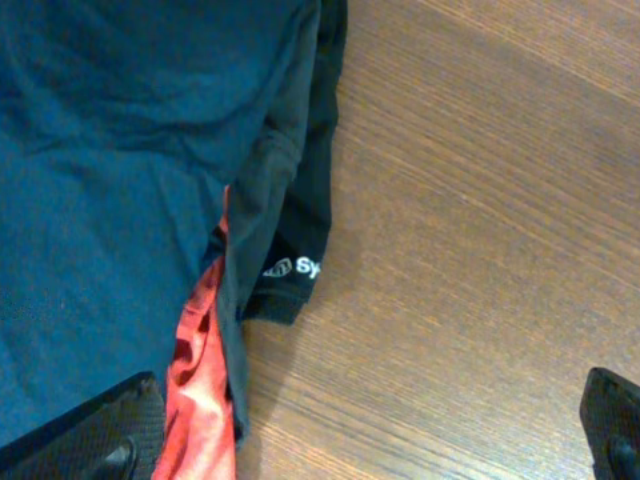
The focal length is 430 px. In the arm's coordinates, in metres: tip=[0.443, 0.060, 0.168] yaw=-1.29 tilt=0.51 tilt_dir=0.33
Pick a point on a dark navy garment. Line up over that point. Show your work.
Dark navy garment: pixel (112, 94)
Going straight down, the gripper lands at: (381, 309)
Gap right in the image ≈ -0.130 m
Gap up in the image ≈ 0.110 m
Image right, in the arm's axes = (cos(yaw), sin(yaw)) = (cos(-1.29), sin(-1.29)) = (0.277, -0.961)
Image up, in the arm's axes = (-sin(yaw), cos(yaw)) = (0.961, 0.277)
Move = gap right × image right + gap up × image up = -0.130 × (0.277, -0.961) + 0.110 × (0.961, 0.277) = (0.070, 0.155) m
Target = tip + move = (0.443, 0.060) + (0.070, 0.155) = (0.513, 0.215) m
Distance to move = √(0.070² + 0.155²) = 0.170 m
Lined up to begin with (within 0.02 m)? 0.170 ≥ 0.02, so no
